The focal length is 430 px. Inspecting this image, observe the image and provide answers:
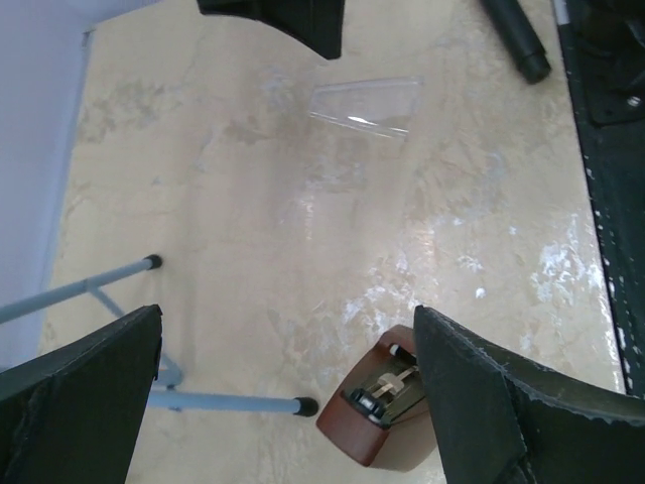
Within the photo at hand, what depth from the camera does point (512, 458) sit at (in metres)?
0.079

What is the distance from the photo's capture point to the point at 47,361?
0.093 meters

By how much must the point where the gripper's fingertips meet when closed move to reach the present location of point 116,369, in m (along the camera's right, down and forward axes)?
(-0.041, 0.008, -0.037)

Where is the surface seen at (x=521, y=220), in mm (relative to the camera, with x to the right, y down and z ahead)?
(198, -21, 437)

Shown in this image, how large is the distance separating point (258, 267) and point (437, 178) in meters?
0.230

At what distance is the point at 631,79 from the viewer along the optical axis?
0.420 meters

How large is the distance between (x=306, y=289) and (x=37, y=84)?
1.883 feet

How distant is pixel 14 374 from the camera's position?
3.37 inches

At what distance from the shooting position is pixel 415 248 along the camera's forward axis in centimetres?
46.4

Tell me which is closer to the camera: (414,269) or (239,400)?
(239,400)

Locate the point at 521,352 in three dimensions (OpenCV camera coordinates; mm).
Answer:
(185, 103, 405)

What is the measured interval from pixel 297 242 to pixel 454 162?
0.196 meters

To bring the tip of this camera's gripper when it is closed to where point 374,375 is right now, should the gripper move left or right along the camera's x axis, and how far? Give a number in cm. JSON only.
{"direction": "right", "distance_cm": 4.7}

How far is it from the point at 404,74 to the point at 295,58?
0.156 metres

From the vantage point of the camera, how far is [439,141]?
488mm

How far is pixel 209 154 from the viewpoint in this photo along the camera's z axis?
591 mm

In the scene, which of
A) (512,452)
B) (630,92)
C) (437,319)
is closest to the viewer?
(512,452)

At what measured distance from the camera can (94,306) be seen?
1.923 feet

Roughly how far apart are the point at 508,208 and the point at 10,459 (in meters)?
0.451

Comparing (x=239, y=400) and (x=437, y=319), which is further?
(x=239, y=400)

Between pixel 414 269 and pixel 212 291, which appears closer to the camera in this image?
pixel 414 269

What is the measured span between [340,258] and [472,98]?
0.233m

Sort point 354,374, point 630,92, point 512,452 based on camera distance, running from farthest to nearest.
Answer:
point 630,92, point 354,374, point 512,452

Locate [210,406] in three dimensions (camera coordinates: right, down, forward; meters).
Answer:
(-0.095, 0.140, 0.362)

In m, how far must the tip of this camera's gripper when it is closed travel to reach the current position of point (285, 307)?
0.350

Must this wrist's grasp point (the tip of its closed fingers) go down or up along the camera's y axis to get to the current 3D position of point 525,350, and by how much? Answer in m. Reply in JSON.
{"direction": "down", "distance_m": 0.075}

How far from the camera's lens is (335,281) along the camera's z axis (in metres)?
0.483
